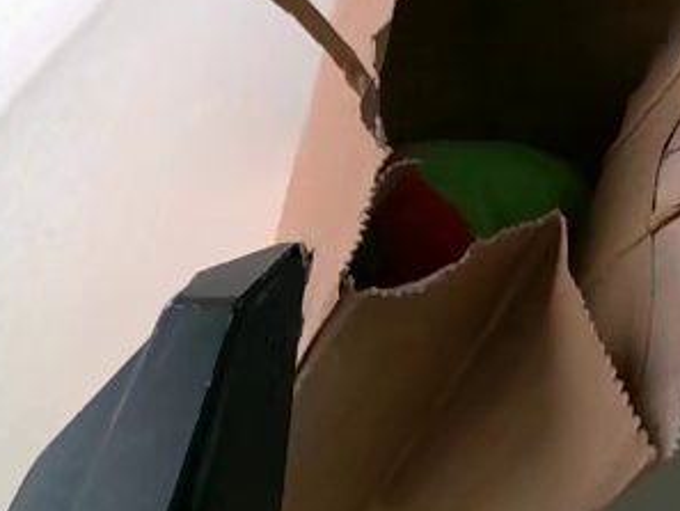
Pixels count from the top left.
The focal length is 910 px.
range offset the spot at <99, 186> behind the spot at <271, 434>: 24.4 cm.
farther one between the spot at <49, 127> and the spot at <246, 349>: The spot at <49, 127>.
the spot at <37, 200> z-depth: 32.1 cm.
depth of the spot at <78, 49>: 37.9 cm.
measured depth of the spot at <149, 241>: 31.7 cm.
